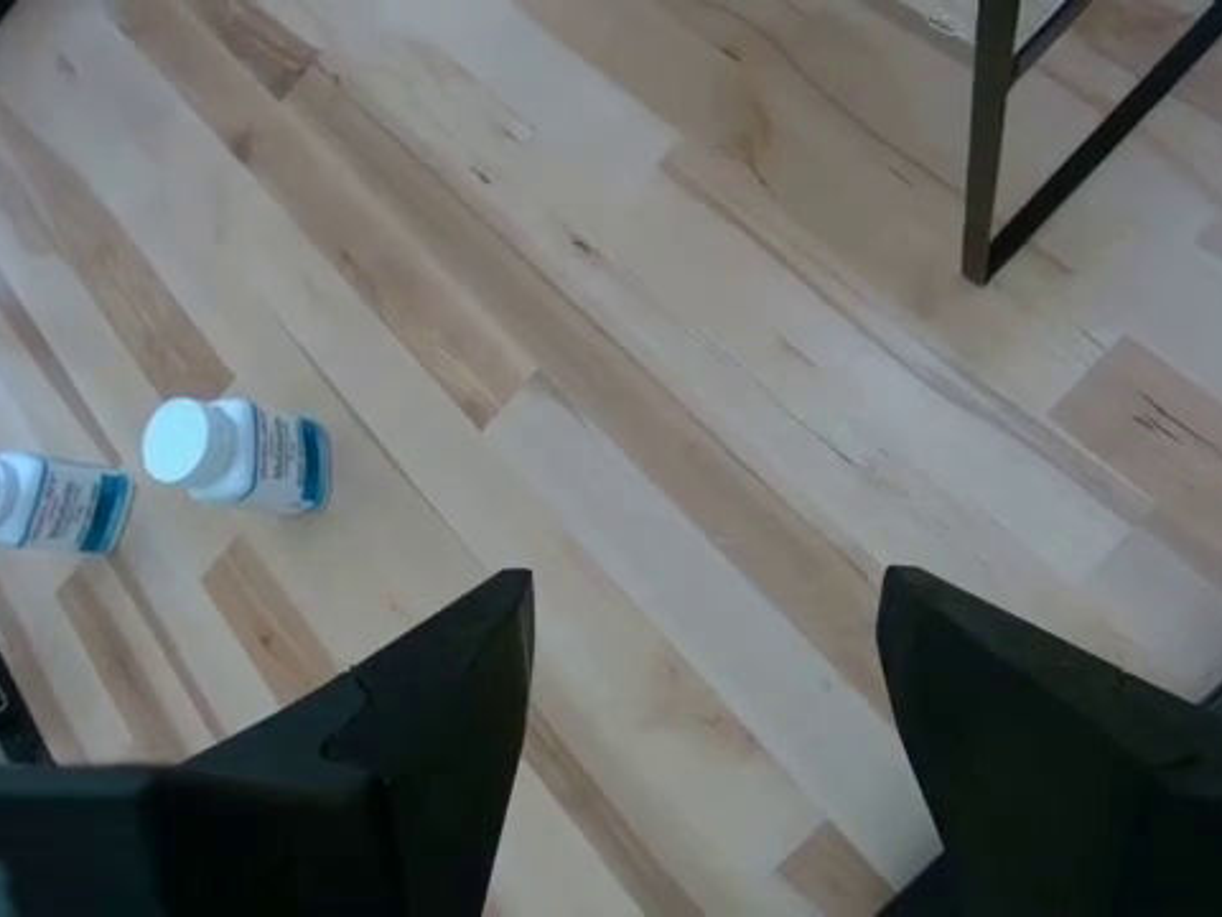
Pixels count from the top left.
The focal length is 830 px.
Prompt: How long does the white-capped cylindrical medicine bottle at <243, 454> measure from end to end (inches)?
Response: 3.4

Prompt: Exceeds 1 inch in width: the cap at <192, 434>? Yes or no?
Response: Yes.

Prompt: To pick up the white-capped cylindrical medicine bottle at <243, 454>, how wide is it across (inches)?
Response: 1.9

